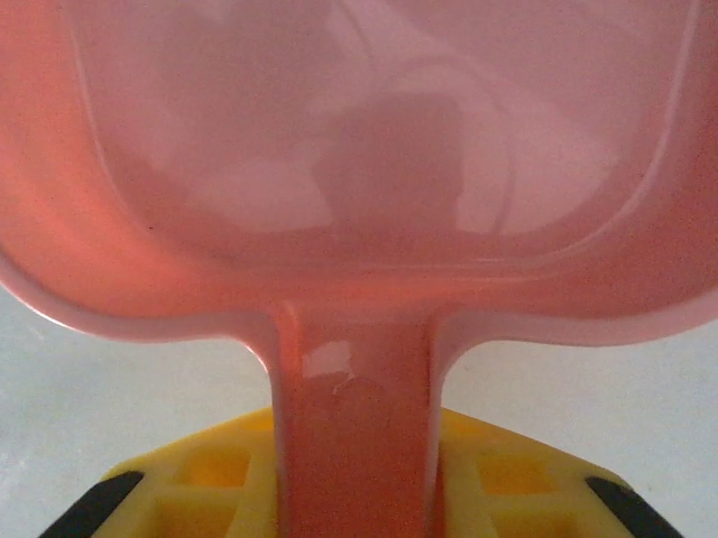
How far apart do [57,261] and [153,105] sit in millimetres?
40

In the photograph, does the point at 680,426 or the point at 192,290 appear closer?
the point at 192,290

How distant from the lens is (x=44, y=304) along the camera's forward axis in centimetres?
6.9

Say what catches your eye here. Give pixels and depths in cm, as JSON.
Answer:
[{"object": "pink dustpan", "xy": [370, 168], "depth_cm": 9.6}]

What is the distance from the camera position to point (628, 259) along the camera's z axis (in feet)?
0.283

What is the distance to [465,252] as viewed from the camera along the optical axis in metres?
0.099

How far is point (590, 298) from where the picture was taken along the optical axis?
7.6 centimetres

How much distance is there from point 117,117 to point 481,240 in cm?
8.5

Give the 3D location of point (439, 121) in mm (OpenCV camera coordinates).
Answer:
(17, -31, 93)

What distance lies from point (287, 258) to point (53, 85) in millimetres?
60

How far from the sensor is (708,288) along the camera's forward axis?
0.206ft

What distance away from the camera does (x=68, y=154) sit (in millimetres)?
92

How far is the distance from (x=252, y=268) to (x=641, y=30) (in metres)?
0.095

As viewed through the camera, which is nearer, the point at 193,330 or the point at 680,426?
the point at 193,330

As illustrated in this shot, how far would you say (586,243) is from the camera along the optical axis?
0.095m

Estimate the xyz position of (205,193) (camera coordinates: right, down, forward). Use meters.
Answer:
(-0.034, -0.017, 0.099)

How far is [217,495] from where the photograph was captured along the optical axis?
6.1 cm

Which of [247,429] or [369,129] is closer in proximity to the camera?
[247,429]
